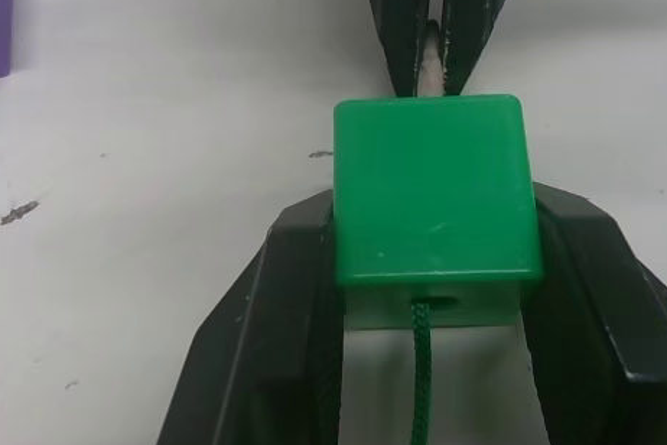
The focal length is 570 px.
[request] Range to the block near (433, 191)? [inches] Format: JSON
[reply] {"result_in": 3.1}
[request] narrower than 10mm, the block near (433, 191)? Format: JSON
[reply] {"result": false}
